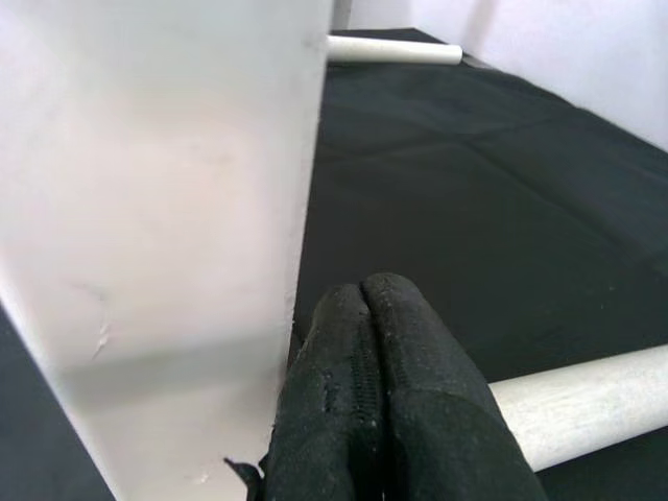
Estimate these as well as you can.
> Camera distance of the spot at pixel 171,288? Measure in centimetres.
6.5 cm
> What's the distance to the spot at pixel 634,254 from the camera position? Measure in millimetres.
356 mm
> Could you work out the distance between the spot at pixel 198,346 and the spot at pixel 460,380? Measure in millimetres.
44 mm
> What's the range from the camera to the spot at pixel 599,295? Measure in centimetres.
30.4 cm
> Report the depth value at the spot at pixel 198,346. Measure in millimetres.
74 mm
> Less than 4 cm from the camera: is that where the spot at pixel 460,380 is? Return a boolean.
false
